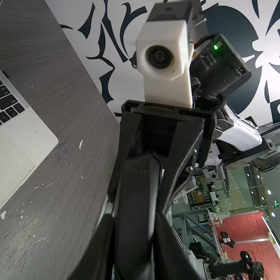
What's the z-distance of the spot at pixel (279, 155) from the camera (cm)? roughly 65.6 cm
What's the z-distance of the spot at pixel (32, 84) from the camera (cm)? roughly 35.7 cm
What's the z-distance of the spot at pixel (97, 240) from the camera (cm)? roughly 7.2 cm
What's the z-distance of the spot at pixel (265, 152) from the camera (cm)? roughly 42.9 cm
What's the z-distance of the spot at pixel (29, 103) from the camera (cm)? roughly 33.3 cm
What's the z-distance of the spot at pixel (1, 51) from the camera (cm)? roughly 30.7 cm
